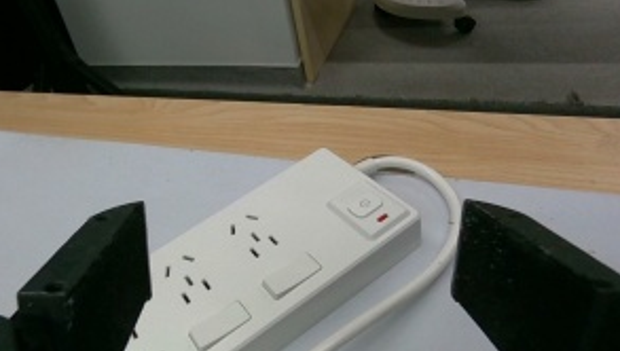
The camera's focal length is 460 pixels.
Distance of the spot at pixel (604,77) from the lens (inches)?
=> ~54.1 inches.
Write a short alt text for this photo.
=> A white power strip with sockets and switches lies on a table between two black gripper jaws.
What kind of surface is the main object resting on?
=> It rests on a pale, whitish tabletop with a wood-look strip along its far side.
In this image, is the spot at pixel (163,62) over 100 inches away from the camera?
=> Nope.
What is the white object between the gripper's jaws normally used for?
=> It is a power strip, used to supply electricity to several plugged-in devices at once.
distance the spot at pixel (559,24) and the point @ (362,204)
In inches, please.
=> ~64.7 inches.
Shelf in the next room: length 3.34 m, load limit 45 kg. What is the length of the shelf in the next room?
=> 3.34 m
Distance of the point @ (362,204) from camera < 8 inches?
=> Nope.
